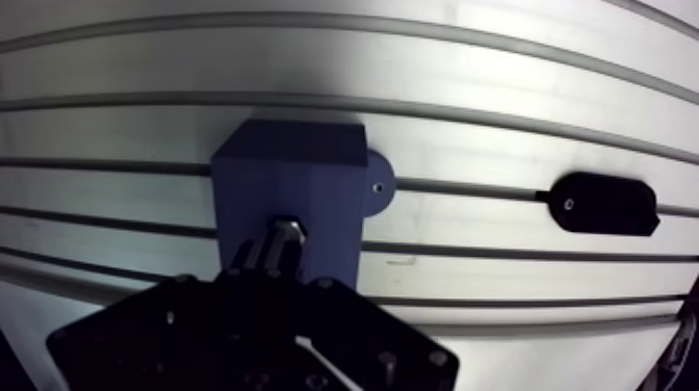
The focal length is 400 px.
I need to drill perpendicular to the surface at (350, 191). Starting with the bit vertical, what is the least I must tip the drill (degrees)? approx. 3 deg
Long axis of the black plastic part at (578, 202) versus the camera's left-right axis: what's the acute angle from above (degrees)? approx. 0 deg
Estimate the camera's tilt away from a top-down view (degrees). approx. 26 deg
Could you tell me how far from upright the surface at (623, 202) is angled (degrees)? approx. 37 deg
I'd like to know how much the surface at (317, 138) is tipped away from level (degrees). approx. 90 deg
